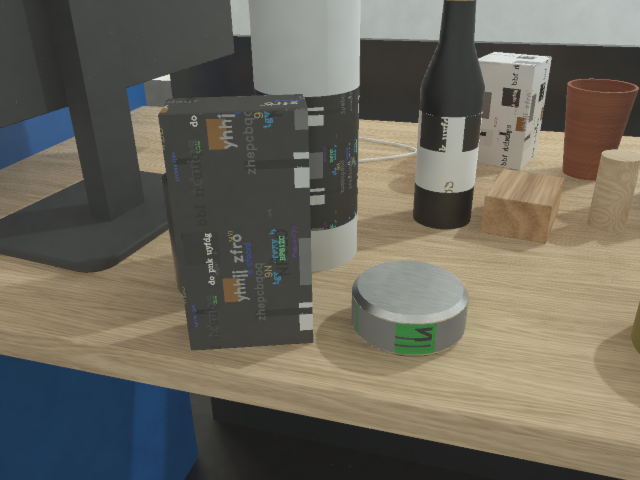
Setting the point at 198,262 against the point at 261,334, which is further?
the point at 261,334

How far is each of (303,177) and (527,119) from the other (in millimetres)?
446

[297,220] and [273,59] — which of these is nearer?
[297,220]

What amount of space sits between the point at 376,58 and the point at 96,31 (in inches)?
24.23

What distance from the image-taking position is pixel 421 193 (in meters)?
0.595

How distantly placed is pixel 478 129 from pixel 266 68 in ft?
0.728

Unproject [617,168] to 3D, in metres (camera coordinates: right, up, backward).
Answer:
(0.281, 0.068, -0.558)

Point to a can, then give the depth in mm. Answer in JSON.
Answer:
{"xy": [409, 308], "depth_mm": 407}

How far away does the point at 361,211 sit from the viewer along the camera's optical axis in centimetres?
64.0

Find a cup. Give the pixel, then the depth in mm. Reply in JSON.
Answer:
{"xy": [594, 123], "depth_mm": 677}

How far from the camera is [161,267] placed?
0.535 meters

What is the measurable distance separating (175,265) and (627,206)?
1.416 ft

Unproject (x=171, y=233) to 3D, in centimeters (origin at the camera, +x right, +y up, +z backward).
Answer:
(-11.9, 0.5, -47.2)

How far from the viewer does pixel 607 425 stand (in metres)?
0.354

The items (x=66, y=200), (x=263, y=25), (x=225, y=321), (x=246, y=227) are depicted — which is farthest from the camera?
(x=66, y=200)

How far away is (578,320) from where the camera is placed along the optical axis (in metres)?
0.451

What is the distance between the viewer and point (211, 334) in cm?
41.9

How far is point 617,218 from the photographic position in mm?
578

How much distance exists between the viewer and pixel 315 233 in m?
0.508
